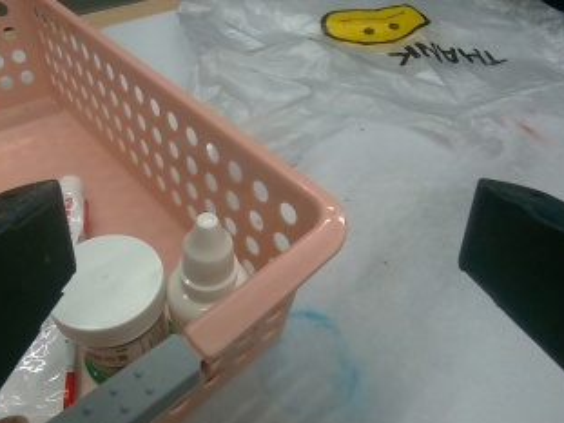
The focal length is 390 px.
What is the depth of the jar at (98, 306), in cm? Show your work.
True size ≈ 3.8 cm
Opposite edges: (62, 332), (162, 264)
Size in the image = sqrt((162 - 62)^2 + (332 - 264)^2) = 121 px
Distance = focal length * true size / size in the image = 390 * 3.8 / 121 = 12.2 cm
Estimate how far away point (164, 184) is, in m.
0.217
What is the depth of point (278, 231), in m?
0.152
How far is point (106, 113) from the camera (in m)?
0.238
